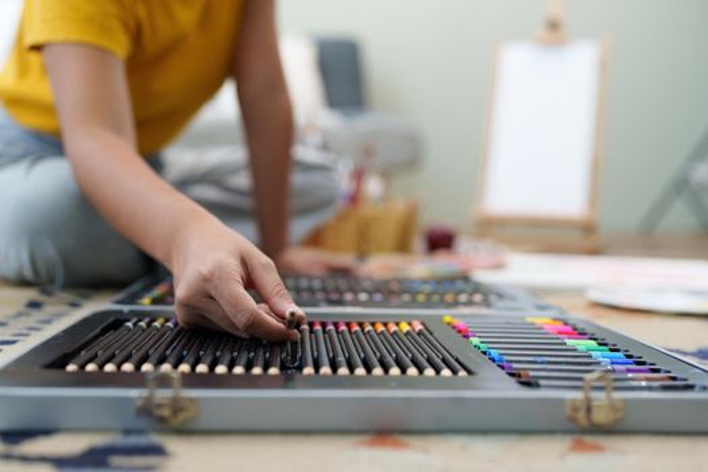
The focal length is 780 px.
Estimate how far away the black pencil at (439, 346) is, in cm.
54.2
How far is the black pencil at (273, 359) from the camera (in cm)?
49.3
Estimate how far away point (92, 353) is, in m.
0.502
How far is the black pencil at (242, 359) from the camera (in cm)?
50.2
